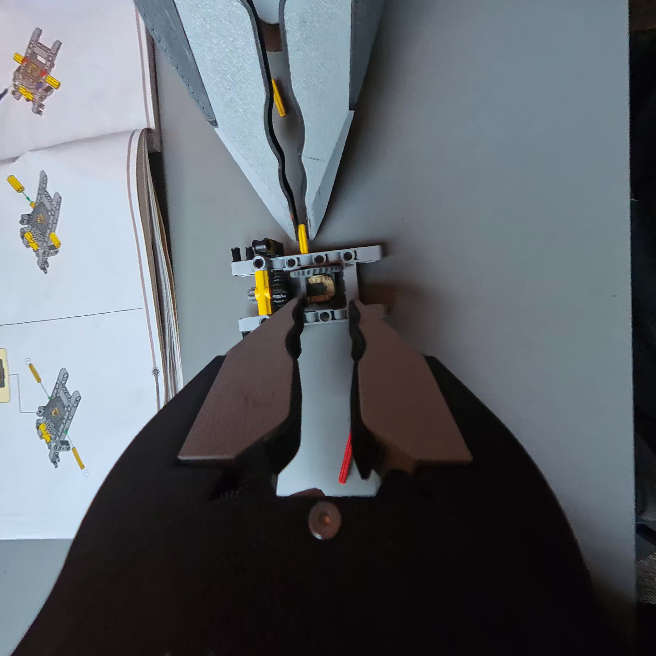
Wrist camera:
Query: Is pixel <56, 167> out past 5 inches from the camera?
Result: yes
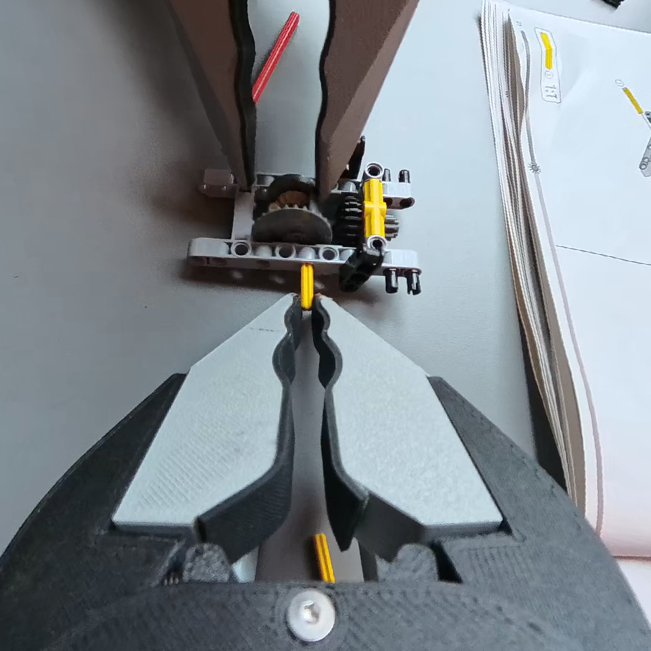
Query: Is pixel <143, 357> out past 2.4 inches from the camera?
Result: yes
